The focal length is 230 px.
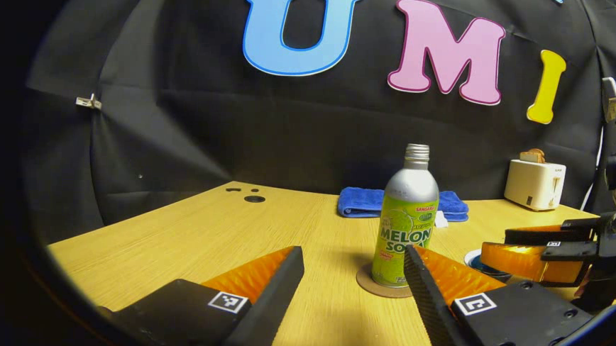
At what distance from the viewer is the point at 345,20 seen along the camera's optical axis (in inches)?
18.08

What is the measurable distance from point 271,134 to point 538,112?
33.31 inches

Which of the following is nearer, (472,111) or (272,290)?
(272,290)

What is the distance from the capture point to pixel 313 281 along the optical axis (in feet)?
0.86

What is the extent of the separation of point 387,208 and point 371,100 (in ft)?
1.30

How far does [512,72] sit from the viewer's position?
0.41 metres

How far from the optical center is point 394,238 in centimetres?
21.9

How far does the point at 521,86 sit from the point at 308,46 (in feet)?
2.20

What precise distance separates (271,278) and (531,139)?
808 millimetres

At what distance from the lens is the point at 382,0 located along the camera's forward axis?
0.42 metres

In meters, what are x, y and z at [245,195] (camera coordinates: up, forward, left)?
(-0.069, 0.580, 0.164)

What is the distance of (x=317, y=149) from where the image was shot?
1.927 feet

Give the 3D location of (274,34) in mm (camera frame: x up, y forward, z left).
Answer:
(411, 500, 113)

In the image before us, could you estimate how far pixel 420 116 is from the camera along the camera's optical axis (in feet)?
1.68

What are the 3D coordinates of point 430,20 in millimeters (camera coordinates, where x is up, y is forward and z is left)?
(467, 414, -311)

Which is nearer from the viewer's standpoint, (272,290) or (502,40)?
(272,290)

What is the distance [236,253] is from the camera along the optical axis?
1.020ft

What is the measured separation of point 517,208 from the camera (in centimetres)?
45.5

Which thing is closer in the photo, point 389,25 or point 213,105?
point 389,25

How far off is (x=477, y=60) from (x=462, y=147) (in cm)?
29.6

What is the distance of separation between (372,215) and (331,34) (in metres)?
0.51
